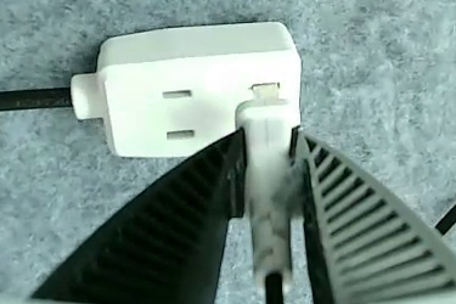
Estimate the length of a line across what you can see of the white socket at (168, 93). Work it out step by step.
Actual size: about 5.7 cm
Opposite edges: (73, 102), (300, 81)
Size in pixels = sqrt((300 - 73)^2 + (102 - 81)^2) = 228 px
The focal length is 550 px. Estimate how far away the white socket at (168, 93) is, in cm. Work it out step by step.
Distance from the camera = focal length * actual size / size in pixels = 550 * 5.7 / 228 = 13.8 cm
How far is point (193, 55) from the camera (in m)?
0.13
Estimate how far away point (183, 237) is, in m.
0.10
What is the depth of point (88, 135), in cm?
15.3
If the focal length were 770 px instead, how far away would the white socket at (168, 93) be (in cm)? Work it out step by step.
Distance from the camera = focal length * actual size / size in pixels = 770 * 5.7 / 228 = 19.2 cm
